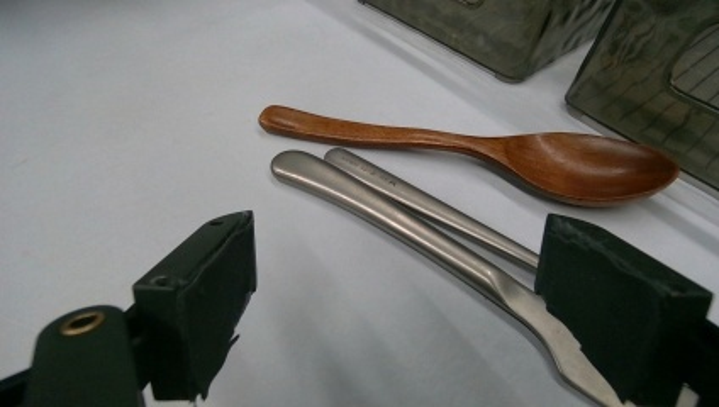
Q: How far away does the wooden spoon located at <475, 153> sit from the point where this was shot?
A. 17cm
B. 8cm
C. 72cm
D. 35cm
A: A. 17cm
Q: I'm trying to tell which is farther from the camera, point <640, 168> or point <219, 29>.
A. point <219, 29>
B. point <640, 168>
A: A. point <219, 29>
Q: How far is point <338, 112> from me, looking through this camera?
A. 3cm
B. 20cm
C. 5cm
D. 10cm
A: B. 20cm
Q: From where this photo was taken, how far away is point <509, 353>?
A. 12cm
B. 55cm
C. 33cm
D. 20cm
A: A. 12cm
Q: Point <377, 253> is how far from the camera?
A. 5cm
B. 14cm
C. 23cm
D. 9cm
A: B. 14cm
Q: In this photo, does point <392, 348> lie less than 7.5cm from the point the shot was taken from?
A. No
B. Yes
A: A. No
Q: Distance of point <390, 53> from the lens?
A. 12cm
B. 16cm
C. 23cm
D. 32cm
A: C. 23cm
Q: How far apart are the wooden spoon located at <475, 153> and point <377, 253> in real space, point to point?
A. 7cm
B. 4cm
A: A. 7cm
